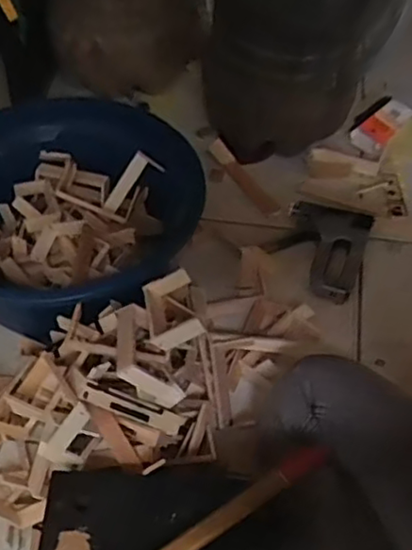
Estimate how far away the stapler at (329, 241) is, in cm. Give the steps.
Opposite edges: (262, 245), (359, 274)
Actual size ≈ 14.0 cm
Apparent size = √((359 - 262)² + (274 - 245)²) = 101 px
Focal length ≈ 660 px
Depth = focal length × actual size / apparent size = 660 × 14.0 / 101 = 91.5 cm
